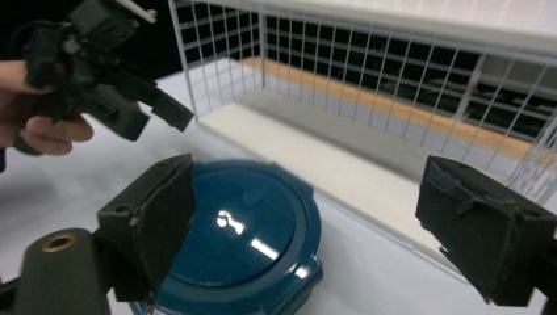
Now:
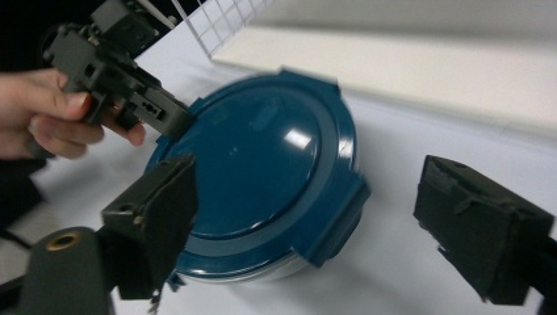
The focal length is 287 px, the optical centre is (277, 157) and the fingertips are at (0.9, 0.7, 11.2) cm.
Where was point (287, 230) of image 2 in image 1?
[255, 293]
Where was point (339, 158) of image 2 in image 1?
[305, 246]
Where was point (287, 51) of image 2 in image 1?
[265, 137]
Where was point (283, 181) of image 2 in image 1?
[259, 254]
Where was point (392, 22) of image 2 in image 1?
[351, 142]
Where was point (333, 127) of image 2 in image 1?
[304, 220]
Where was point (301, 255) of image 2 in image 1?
[265, 313]
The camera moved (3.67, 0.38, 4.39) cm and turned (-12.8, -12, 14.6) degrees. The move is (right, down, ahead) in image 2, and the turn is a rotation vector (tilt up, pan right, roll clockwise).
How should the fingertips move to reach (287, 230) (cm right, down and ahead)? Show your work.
Match in image 1: (255, 293)
Lens distortion: small
Without the rotation = (255, 293) rotated by (12.8, 12, -14.6) degrees = (340, 217)
Parallax in x = 340 - 287 = 53 px
Pixels from centre = 340 - 277 = 63 px
Depth = (focal length * move right - pixels from centre * move ahead) / parallax = (287 * 3.67 - 63 * 4.39) / 53 = (1053.29 - 276.57) / 53 = 776.72 / 53 = 14.7 cm
Right of the camera = (x - centre x) * depth / focal length = (287 - 277) * 14.7 / 287 = 0.5 cm
Down from the camera = (y - centre y) * depth / focal length = (230 - 157) * 14.7 / 287 = 3.7 cm
From the fingertips = (right, down, depth) - fingertips = (0.5, 3.7, 14.7) - (0.9, 0.7, 11.2) = (-0.4, 3.0, 3.5) cm
Between the fingers? no
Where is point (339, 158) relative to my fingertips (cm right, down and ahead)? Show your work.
Match in image 1: (305, 246)
Lens distortion: small
Without the rotation = (305, 246) rotated by (12.8, 12, -14.6) degrees = (379, 165)
Parallax in x = 379 - 339 = 40 px
Pixels from centre = 379 - 277 = 102 px
Depth = (focal length * move right - pixels from centre * move ahead) / parallax = (287 * 3.67 - 102 * 4.39) / 40 = (1053.29 - 447.78) / 40 = 605.51 / 40 = 15.1 cm
Right of the camera = (x - centre x) * depth / focal length = (339 - 277) * 15.1 / 287 = 3.3 cm
Down from the camera = (y - centre y) * depth / focal length = (158 - 157) * 15.1 / 287 = 0.1 cm
From the fingertips = (right, down, depth) - fingertips = (3.3, 0.1, 15.1) - (0.9, 0.7, 11.2) = (2.4, -0.6, 3.9) cm
Between the fingers? no
